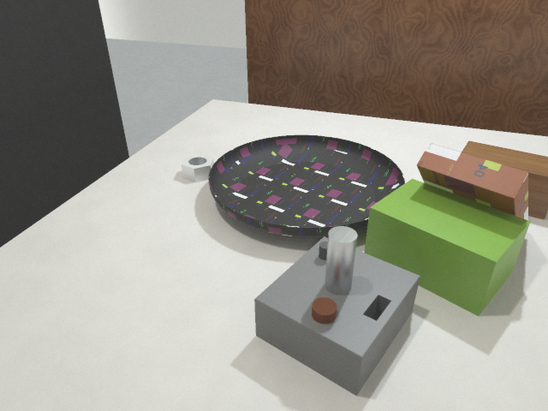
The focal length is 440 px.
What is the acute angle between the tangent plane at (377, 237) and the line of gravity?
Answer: 0°.
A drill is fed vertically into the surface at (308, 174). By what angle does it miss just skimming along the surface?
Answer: 90°.
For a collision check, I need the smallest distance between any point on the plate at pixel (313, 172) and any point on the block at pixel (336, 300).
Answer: 1 inch.
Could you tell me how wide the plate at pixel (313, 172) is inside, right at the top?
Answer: 9 inches.
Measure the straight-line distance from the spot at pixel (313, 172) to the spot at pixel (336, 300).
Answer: 11 inches.
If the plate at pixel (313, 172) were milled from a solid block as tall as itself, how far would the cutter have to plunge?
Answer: 1 inch.
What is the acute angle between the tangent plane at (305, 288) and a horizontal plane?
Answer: 0°.
